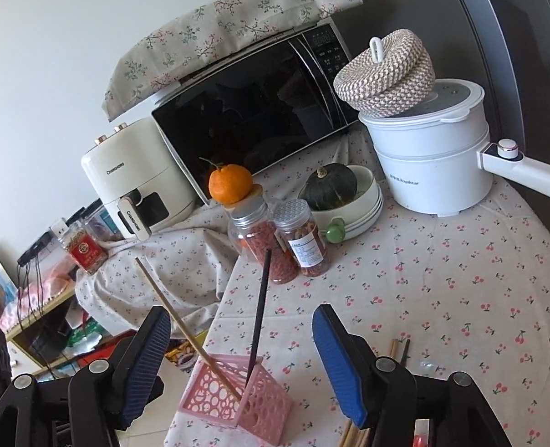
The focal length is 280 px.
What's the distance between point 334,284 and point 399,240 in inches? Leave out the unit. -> 5.1
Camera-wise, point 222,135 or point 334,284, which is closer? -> point 334,284
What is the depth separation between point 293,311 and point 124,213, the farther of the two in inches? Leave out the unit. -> 6.8
